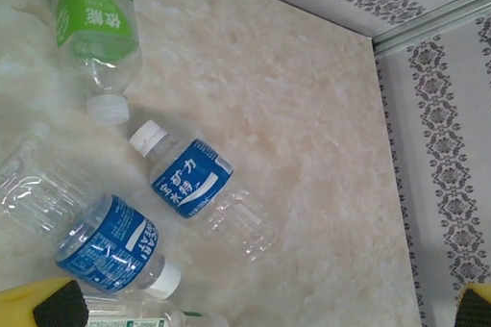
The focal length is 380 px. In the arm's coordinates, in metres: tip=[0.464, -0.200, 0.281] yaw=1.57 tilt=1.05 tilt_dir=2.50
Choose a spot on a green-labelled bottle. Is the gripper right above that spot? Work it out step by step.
Green-labelled bottle: at (94, 10)
Where the gripper would land: (6, 288)
Error right in the picture ~ 0.007 m
Error up in the picture ~ 0.207 m
Picture right, in the arm's axes = (cos(yaw), sin(yaw)) = (cos(1.57), sin(1.57)) = (0.001, 1.000)
Picture up, in the arm's axes = (-sin(yaw), cos(yaw)) = (-1.000, 0.001)
Move = error right * picture right + error up * picture up = 0.007 * (0.001, 1.000) + 0.207 * (-1.000, 0.001) = (-0.207, 0.007) m
Goal = tip + move = (0.464, -0.200) + (-0.207, 0.007) = (0.257, -0.193) m
Length of the move = sqrt((-0.207)**2 + 0.007**2) = 0.207 m
Lined up (within 0.02 m)? 0.207 >= 0.02, so no
